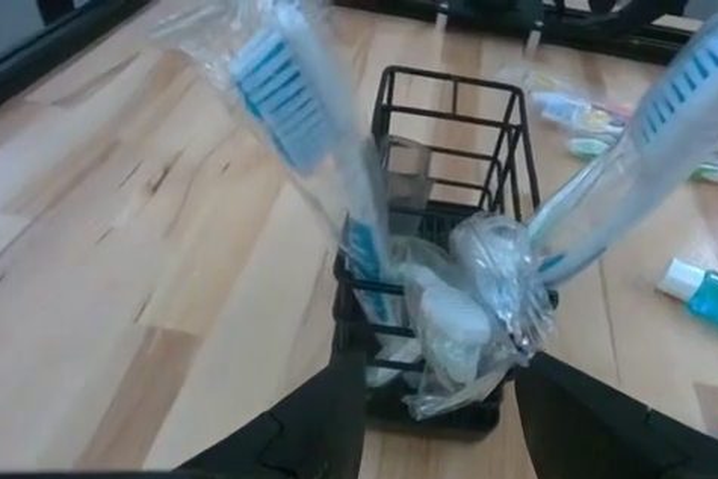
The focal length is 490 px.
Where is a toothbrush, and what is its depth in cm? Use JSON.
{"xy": [706, 97], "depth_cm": 8.5}
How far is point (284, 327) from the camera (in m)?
0.264
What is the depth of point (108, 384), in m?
0.230
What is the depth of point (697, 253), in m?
0.346
